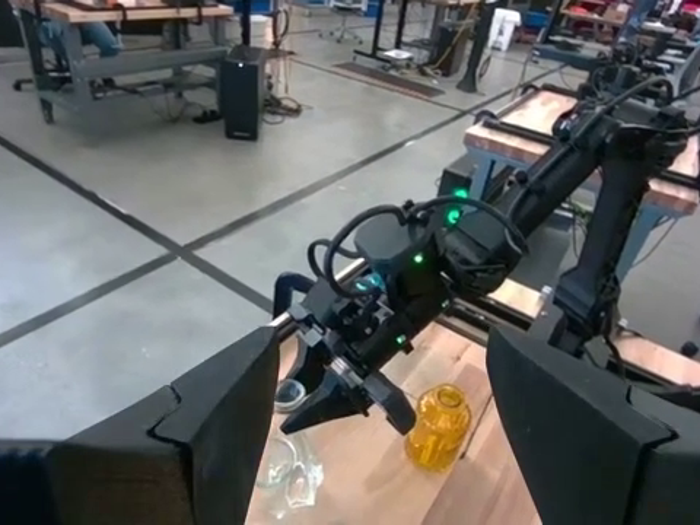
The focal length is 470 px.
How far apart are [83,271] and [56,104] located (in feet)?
6.300

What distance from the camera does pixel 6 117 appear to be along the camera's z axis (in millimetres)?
3490

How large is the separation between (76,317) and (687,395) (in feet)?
6.631

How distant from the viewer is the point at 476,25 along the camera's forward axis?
18.261 feet

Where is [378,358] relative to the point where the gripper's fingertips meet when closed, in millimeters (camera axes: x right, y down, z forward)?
(17, 69, 330)

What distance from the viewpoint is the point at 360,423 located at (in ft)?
1.879

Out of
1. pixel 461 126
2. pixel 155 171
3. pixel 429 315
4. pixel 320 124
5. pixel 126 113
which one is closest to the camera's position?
pixel 429 315

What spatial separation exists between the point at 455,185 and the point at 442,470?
1982 millimetres

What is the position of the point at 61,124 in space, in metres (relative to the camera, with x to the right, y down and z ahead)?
(-2.158, -1.033, 3.501)

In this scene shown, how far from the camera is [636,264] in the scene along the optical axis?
2.687 meters

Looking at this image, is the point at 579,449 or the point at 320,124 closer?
the point at 579,449

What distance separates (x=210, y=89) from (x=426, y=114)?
2.127 metres

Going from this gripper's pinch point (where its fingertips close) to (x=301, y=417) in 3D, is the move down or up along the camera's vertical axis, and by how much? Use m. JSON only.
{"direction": "down", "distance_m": 0.121}

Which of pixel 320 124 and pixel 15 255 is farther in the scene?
pixel 320 124

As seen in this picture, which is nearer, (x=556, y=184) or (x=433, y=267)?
(x=433, y=267)

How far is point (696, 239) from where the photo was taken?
3031mm

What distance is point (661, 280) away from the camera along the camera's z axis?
257.9cm

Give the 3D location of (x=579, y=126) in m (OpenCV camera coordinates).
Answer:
(0.237, -0.141, 0.488)

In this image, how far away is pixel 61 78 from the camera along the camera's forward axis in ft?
11.364

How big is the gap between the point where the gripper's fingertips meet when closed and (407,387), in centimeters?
60.3

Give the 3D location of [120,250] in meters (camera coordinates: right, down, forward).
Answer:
(-1.140, -0.062, 2.328)

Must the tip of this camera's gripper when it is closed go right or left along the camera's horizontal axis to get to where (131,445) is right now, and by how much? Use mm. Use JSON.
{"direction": "left", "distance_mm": 36}

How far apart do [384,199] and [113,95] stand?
213.7 cm

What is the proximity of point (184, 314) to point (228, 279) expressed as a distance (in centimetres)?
30.7

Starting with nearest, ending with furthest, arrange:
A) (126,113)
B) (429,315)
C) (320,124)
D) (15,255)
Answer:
(429,315), (15,255), (126,113), (320,124)

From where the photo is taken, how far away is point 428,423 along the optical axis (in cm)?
50.5

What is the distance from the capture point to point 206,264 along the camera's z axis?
90.90 inches
